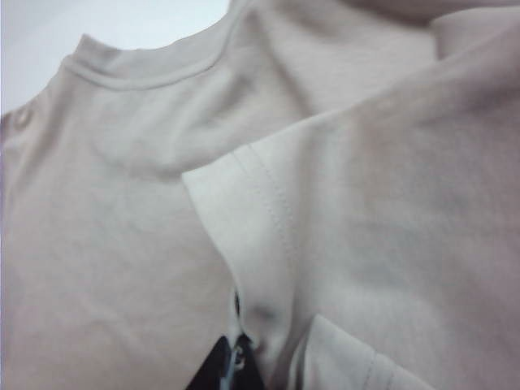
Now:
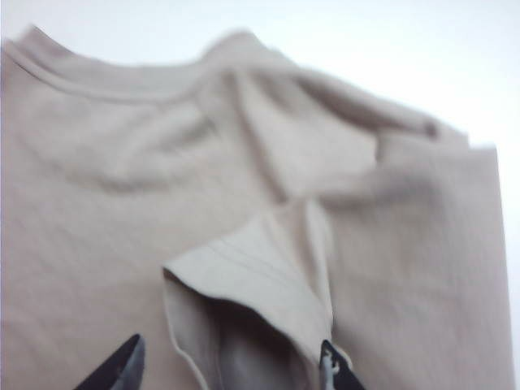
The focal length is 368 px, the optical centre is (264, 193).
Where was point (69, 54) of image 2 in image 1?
[116, 53]
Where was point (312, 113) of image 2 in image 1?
[359, 29]
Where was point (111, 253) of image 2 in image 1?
[174, 242]
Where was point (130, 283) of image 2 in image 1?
[194, 272]
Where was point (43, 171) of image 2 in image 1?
[111, 172]
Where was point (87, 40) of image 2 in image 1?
[129, 33]
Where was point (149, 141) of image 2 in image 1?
[191, 118]
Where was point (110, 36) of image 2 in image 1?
[146, 21]
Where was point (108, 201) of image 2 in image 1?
[165, 189]
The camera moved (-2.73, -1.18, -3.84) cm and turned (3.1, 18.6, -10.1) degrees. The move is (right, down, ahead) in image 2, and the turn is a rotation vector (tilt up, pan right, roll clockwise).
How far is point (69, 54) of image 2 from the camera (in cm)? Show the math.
Same point in image 1: (116, 53)
Lens distortion: small
With the camera's turn undone = (116, 53) rotated by (-3.1, -18.6, 10.1) degrees = (-10, 11)
Shift in x = -10 - 69 = -79 px
Pixels from centre = -10 - 264 = -274 px
Depth = (focal length × move right - pixels from centre × move ahead) / shift = (368 × (-2.73) - (-274) × (-3.84)) / (-79) = (-1004.64 - 1052.16) / (-79) = -2056.8 / (-79) = 26.0 cm
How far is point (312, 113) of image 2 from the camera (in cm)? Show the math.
Same point in image 1: (359, 29)
Lens distortion: small
With the camera's turn undone = (359, 29) rotated by (-3.1, -18.6, 10.1) degrees = (261, 66)
Shift in x = 261 - 312 = -51 px
Pixels from centre = 261 - 264 = -3 px
Depth = (focal length × move right - pixels from centre × move ahead) / shift = (368 × (-2.73) - (-3) × (-3.84)) / (-51) = (-1004.64 - 11.52) / (-51) = -1016.16 / (-51) = 19.9 cm
